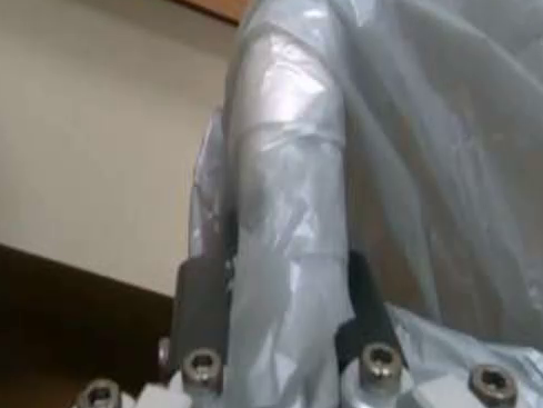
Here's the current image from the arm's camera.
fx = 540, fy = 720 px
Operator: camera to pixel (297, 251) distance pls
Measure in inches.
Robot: 4.3 in
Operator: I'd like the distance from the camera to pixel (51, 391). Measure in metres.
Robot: 0.561 m
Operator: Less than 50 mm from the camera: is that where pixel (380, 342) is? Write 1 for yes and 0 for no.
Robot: 0
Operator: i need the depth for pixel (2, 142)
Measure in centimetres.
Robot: 33.9 cm
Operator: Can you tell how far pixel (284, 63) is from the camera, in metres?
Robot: 0.130 m
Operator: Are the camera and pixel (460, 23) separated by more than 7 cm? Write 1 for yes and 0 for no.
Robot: 1
